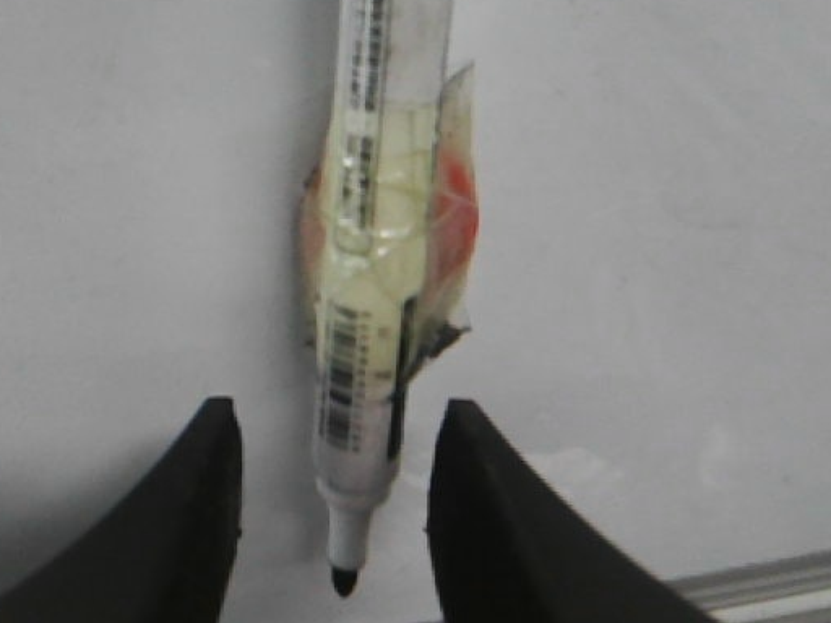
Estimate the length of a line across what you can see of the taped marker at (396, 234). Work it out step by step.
Actual span ~ 2.9 cm
Edges: (299, 234), (476, 234)
Span in the image = 476 - 299 = 177 px
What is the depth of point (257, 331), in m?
0.14
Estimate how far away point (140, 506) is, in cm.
8.3
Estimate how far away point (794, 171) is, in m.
0.14
